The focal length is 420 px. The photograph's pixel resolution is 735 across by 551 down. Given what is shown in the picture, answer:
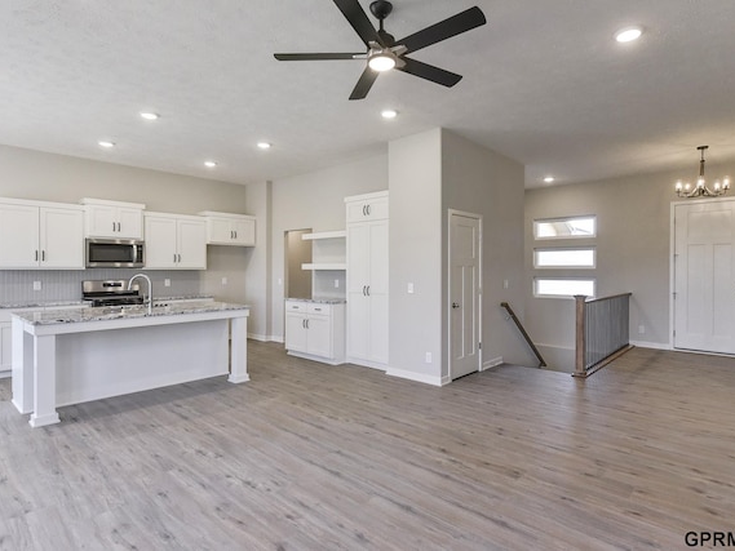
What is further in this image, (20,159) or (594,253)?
(594,253)

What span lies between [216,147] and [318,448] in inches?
169

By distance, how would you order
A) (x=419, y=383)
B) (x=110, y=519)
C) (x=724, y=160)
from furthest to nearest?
1. (x=724, y=160)
2. (x=419, y=383)
3. (x=110, y=519)

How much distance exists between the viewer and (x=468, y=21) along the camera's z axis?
7.38ft

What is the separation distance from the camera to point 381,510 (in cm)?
240

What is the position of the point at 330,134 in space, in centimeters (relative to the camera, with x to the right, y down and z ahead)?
(-47, -174, 514)

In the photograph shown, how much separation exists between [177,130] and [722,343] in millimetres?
8420

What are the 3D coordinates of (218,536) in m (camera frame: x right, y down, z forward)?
(-0.77, 1.36, 2.14)

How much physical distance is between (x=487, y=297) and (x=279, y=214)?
4.10m

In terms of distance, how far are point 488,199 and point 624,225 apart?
10.5 feet

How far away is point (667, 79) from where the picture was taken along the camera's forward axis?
3.62 m

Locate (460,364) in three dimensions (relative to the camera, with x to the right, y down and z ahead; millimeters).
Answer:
(1163, 1119, 5232)

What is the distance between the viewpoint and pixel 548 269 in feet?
27.2

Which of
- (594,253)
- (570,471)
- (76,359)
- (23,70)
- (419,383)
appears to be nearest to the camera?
(570,471)

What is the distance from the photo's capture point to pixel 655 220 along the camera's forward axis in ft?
23.2

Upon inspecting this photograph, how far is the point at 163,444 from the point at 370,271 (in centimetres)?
329

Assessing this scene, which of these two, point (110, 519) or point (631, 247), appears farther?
point (631, 247)

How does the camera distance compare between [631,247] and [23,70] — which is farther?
[631,247]

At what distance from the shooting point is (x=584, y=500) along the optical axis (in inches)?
98.8

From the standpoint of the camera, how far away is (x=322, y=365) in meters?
5.87

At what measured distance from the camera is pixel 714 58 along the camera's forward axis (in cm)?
326

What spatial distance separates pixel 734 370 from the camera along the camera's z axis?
18.4ft

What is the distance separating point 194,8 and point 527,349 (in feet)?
20.8
